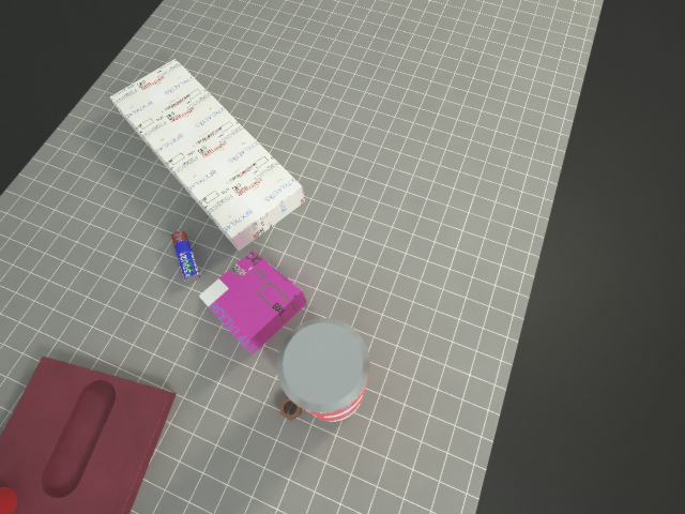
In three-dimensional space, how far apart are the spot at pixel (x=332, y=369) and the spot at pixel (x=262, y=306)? 140 mm
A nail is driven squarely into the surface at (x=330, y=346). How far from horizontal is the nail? 90°
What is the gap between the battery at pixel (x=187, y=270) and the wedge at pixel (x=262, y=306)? 12 mm
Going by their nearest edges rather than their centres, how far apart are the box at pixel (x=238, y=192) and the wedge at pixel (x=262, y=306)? 7 mm
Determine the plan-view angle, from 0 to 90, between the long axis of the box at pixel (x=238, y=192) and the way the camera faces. 39°
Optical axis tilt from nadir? 23°
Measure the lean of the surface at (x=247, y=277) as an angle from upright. 64°
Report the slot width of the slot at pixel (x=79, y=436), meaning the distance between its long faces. 31 mm
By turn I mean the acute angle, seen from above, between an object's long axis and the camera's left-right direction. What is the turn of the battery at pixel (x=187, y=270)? 67°
